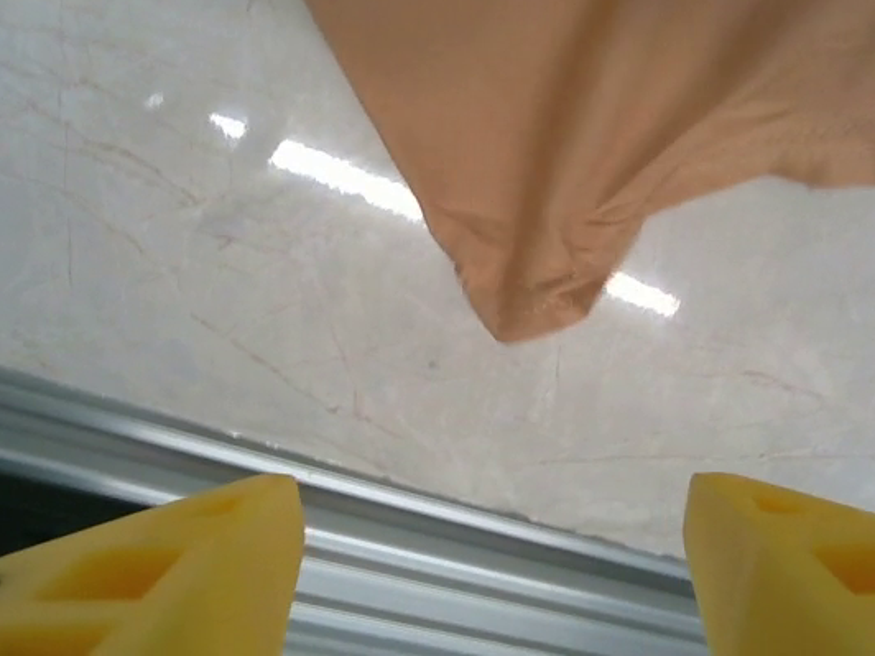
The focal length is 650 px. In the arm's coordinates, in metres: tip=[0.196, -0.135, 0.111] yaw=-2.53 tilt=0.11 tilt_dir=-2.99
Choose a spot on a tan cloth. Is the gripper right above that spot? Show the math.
Tan cloth: pixel (579, 48)
Going straight down, the gripper lands at: (453, 225)
Offset right in the picture ≈ 0.031 m
Offset up in the picture ≈ 0.046 m
Picture right, in the arm's axes = (cos(yaw), sin(yaw)) = (cos(-2.53), sin(-2.53)) = (-0.819, -0.574)
Picture up, in the arm's axes = (-sin(yaw), cos(yaw)) = (0.574, -0.819)
Move = offset right × picture right + offset up × picture up = 0.031 × (-0.819, -0.574) + 0.046 × (0.574, -0.819) = (0.001, -0.055) m
Goal = tip + move = (0.196, -0.135) + (0.001, -0.055) = (0.197, -0.190) m
Length of the move = √(0.001² + (-0.055)²) = 0.055 m
Lined up (within 0.02 m)? 0.055 ≥ 0.02, so no
